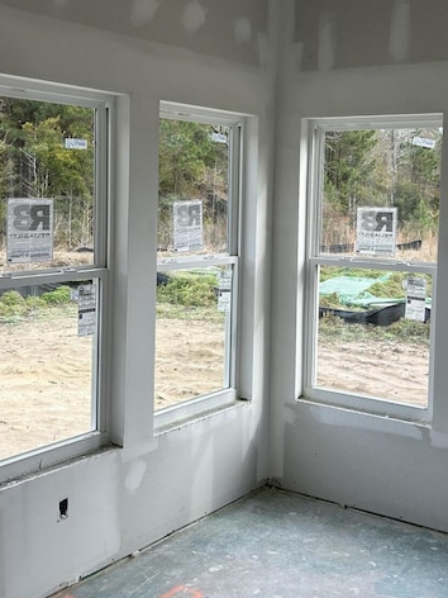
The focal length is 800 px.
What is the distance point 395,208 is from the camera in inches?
169

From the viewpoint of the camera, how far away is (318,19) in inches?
171

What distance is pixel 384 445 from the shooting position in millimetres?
4386

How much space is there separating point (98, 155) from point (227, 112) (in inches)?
33.4

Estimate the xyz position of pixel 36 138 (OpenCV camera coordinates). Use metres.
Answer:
(-0.80, -0.68, 3.40)

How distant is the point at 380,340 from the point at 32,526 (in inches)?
81.0

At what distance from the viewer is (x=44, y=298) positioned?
3535mm

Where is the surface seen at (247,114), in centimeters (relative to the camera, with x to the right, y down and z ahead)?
(13, -102, 435)

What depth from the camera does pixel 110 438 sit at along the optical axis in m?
3.93

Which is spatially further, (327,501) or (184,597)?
(327,501)

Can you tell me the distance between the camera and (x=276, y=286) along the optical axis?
4.69m

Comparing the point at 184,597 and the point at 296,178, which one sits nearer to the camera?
the point at 184,597

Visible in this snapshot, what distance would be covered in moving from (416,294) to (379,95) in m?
1.09

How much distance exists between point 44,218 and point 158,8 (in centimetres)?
117

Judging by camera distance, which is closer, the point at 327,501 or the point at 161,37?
the point at 161,37

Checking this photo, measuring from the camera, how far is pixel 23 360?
3.48m

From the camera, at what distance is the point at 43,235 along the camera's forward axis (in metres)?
3.48

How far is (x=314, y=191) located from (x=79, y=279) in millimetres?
1619

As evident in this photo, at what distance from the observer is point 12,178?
3.32 metres

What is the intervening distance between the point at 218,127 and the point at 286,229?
0.72 meters

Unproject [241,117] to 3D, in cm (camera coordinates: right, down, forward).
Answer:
(10, -102, 442)
